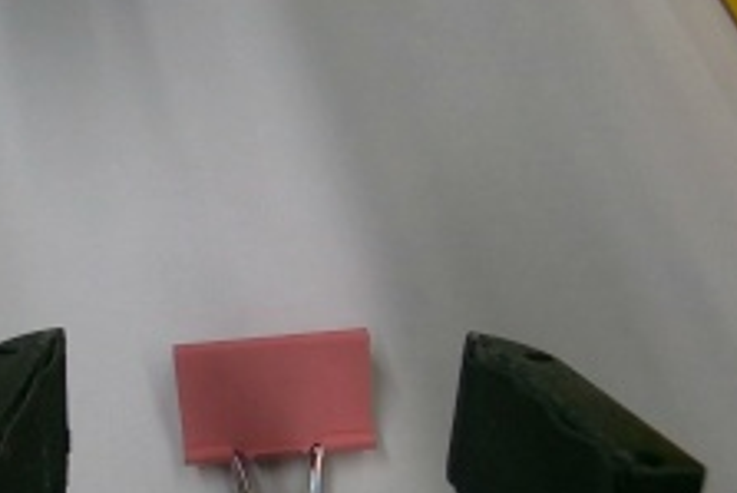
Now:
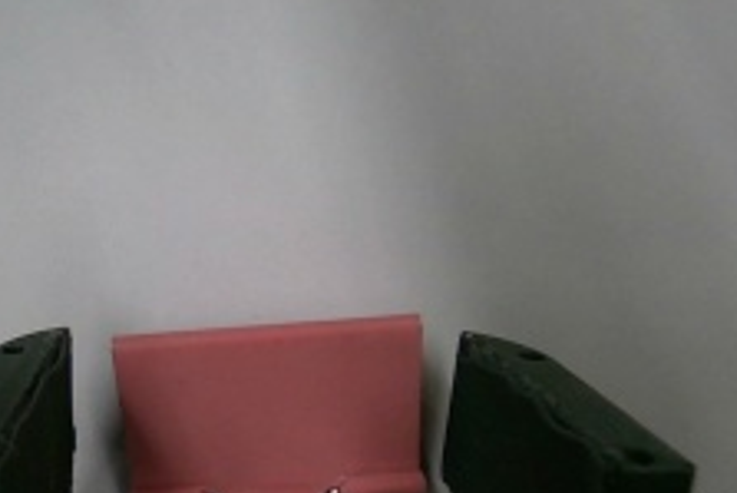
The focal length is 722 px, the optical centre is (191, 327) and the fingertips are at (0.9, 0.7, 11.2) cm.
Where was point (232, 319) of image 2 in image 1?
[245, 334]
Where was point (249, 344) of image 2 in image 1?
[258, 345]
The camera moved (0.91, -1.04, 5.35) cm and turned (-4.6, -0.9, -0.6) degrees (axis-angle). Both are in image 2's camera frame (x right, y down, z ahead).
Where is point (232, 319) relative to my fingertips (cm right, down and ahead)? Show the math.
In image 1: (245, 334)
Lens distortion: small
With the camera's turn undone = (245, 334) rotated by (4.6, 0.9, 0.6) degrees = (257, 277)
Disparity in y = 277 − 319 = -42 px
Pixels from centre = 277 − 327 = -50 px
Depth = (focal length × move down − pixels from centre × move ahead) ÷ disparity = (722 × (-1.04) − (-50) × 5.35) ÷ (-42) = (-750.88 − (-267.5)) ÷ (-42) = -483.38 ÷ (-42) = 11.5 cm
Right of the camera = (x − centre x) × depth ÷ focal length = (232 − 191) × 11.5 ÷ 722 = 0.7 cm
Down from the camera = (y − centre y) × depth ÷ focal length = (319 − 327) × 11.5 ÷ 722 = -0.1 cm
Offset = (right, down, depth) − fingertips = (0.7, -0.1, 11.5) − (0.9, 0.7, 11.2) = (-0.2, -0.8, 0.3) cm
Between the fingers? yes
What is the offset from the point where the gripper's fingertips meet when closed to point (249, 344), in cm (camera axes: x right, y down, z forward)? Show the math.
In image 1: (258, 345)
Lens distortion: small
With the camera's turn undone = (258, 345) rotated by (4.6, 0.9, 0.6) degrees = (270, 288)
Disparity in y = 288 − 344 = -56 px
Pixels from centre = 288 − 327 = -39 px
Depth = (focal length × move down − pixels from centre × move ahead) ÷ disparity = (722 × (-1.04) − (-39) × 5.35) ÷ (-56) = (-750.88 − (-208.65)) ÷ (-56) = -542.23 ÷ (-56) = 9.7 cm
Right of the camera = (x − centre x) × depth ÷ focal length = (249 − 191) × 9.7 ÷ 722 = 0.8 cm
Down from the camera = (y − centre y) × depth ÷ focal length = (344 − 327) × 9.7 ÷ 722 = 0.2 cm
Offset = (right, down, depth) − fingertips = (0.8, 0.2, 9.7) − (0.9, 0.7, 11.2) = (-0.1, -0.5, -1.5) cm
Between the fingers? yes
